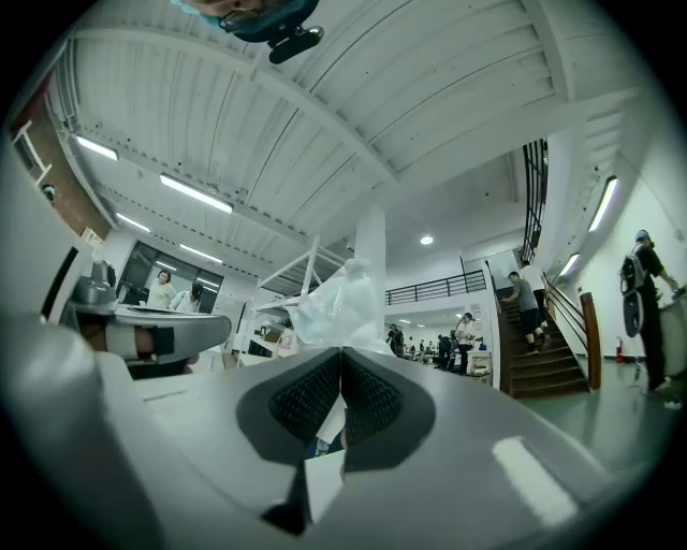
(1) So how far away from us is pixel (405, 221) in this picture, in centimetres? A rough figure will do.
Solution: 607 centimetres.
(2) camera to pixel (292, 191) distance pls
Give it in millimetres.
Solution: 2075 millimetres.
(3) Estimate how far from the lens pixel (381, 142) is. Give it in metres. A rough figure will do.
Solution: 1.35 metres.
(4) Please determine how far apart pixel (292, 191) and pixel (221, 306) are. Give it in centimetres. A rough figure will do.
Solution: 469 centimetres.
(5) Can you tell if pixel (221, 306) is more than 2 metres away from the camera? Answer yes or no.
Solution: Yes.
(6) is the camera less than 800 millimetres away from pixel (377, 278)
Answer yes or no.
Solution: No.
